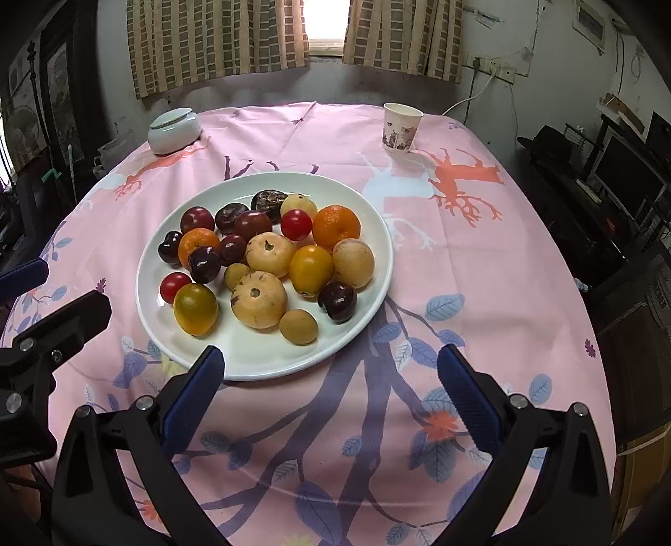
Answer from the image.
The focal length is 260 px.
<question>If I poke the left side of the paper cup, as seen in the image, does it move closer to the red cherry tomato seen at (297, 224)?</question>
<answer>No</answer>
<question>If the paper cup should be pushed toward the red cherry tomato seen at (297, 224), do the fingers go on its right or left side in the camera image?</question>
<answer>Right</answer>
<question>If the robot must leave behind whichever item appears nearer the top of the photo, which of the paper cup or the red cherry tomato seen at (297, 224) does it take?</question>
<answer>The red cherry tomato</answer>
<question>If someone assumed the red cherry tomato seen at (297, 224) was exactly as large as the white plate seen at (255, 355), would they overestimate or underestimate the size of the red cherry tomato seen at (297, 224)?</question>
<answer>Overestimate</answer>
